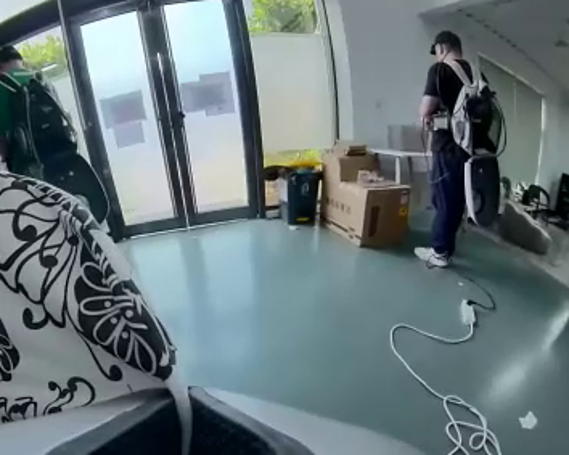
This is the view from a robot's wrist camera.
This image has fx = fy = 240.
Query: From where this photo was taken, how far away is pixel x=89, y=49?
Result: 1.50 m.
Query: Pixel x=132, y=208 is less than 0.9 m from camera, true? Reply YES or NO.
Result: NO.
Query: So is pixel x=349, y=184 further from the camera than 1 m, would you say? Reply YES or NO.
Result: YES.
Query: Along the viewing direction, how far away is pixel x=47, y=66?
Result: 1.36 m.
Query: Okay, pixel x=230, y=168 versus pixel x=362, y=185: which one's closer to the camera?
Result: Pixel x=362, y=185.
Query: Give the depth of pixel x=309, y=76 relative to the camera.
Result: 2.38 m.
